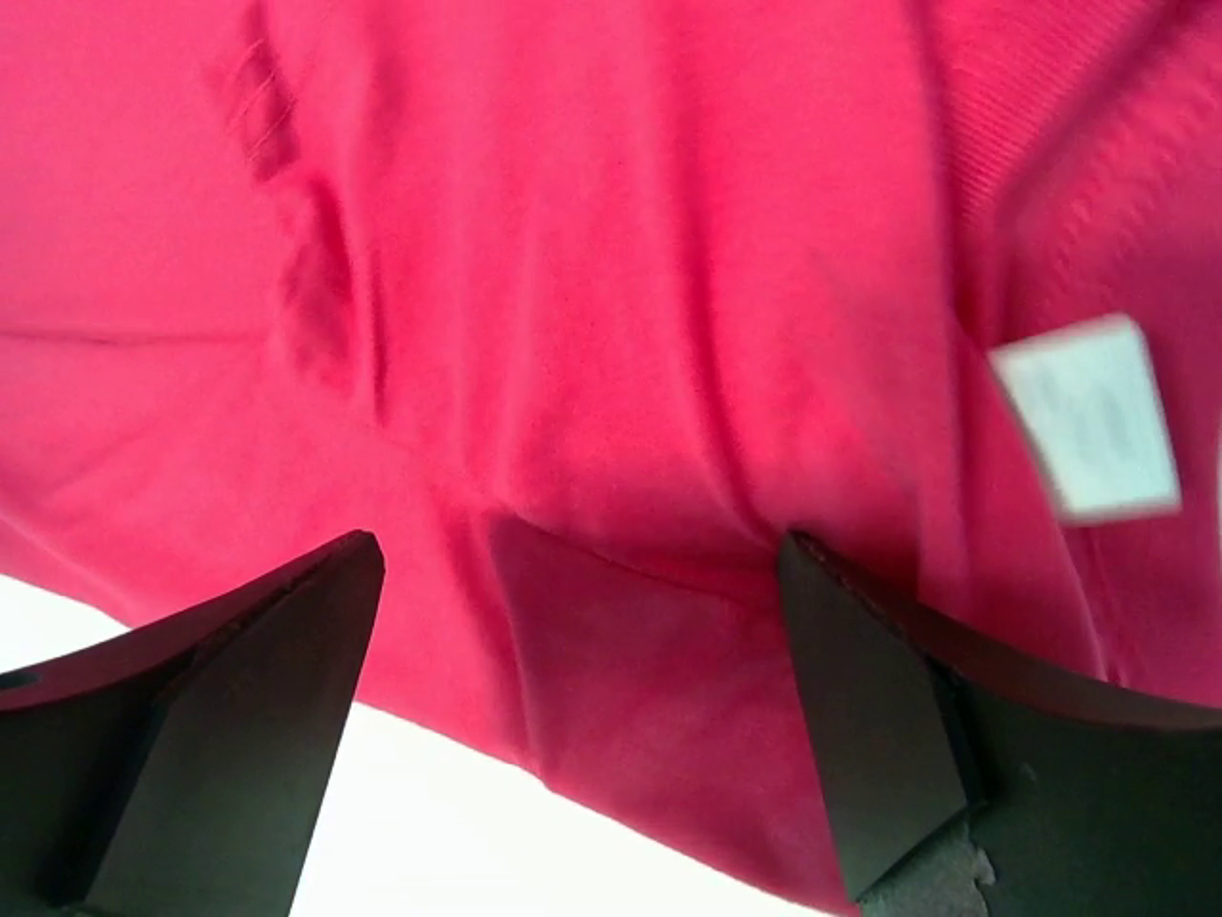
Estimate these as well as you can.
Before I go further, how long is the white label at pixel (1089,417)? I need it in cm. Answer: 3 centimeters
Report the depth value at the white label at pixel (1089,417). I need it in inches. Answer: 4 inches
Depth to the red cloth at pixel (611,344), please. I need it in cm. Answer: 15 centimeters
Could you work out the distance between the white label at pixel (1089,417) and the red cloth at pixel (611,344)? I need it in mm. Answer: 84 millimeters
